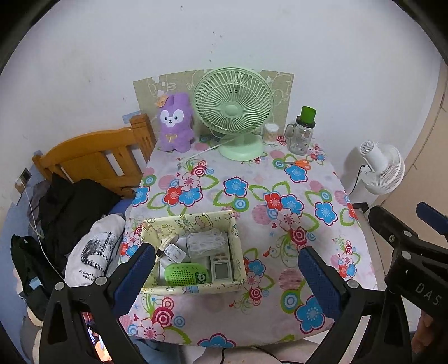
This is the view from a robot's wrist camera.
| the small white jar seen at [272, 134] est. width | 7 centimeters |
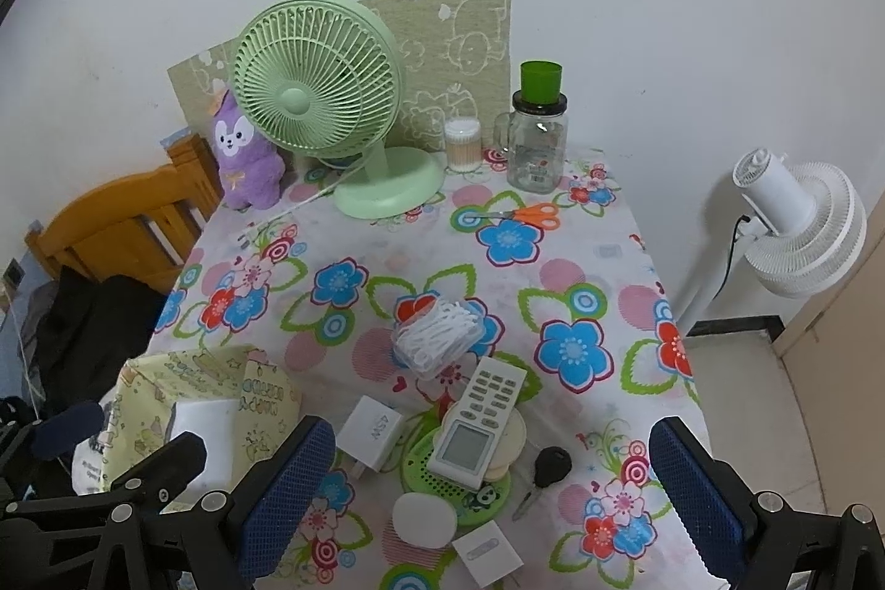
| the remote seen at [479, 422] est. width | 5 centimeters |
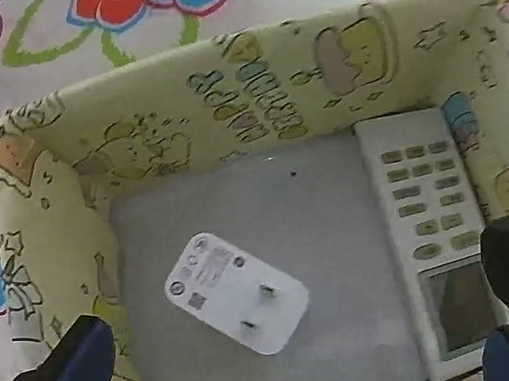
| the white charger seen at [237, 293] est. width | 3 centimeters |
